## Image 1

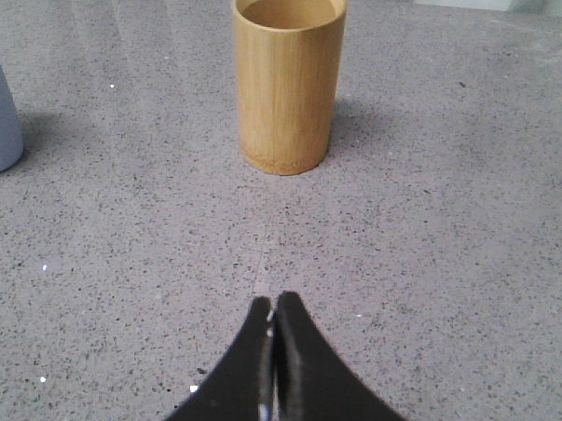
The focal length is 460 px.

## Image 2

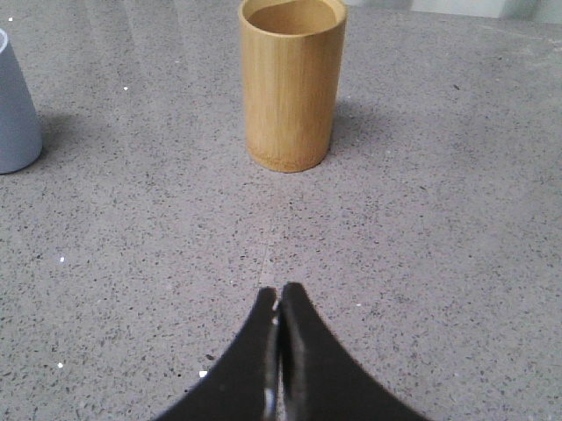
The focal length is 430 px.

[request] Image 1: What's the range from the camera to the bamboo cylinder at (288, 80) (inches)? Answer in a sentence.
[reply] Seen from the camera, the bamboo cylinder at (288, 80) lies at a depth of 12.7 in.
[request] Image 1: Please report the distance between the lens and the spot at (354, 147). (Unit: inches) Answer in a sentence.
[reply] In camera coordinates, the spot at (354, 147) has a depth of 16.4 in.
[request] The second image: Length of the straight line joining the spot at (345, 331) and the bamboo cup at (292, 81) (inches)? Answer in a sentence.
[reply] Measured point to point, the spot at (345, 331) and the bamboo cup at (292, 81) are 7.2 in apart.
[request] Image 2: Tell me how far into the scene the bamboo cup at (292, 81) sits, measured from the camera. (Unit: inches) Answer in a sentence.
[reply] The picture puts the bamboo cup at (292, 81) at a depth of 12.7 in.
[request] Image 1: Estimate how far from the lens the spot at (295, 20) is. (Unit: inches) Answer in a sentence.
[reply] The spot at (295, 20) is at a depth of 13.8 in.
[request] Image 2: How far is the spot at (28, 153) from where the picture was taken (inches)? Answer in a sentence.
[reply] The distance between the lens and the spot at (28, 153) is 14.9 in.
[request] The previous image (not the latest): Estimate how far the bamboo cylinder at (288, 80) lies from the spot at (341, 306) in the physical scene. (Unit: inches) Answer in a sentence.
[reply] Between the spot at (341, 306) and the bamboo cylinder at (288, 80), the distance is 6.3 in.
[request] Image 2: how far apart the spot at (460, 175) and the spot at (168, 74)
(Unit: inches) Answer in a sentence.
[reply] From the spot at (460, 175) to the spot at (168, 74) it is 12.9 in.
